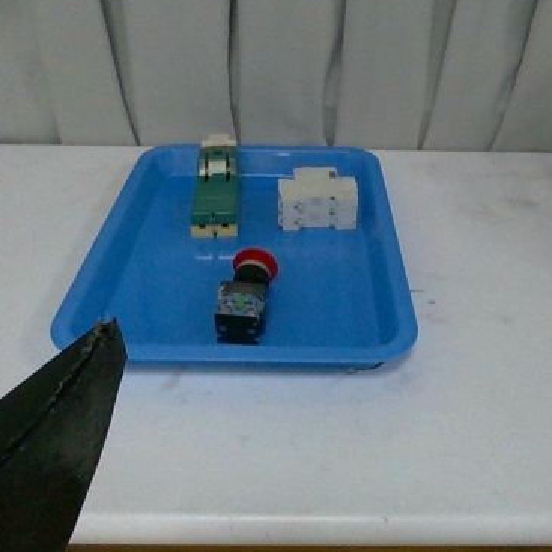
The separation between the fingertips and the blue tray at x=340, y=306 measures 41cm.
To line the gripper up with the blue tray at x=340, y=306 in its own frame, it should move 2cm right and 26cm down.
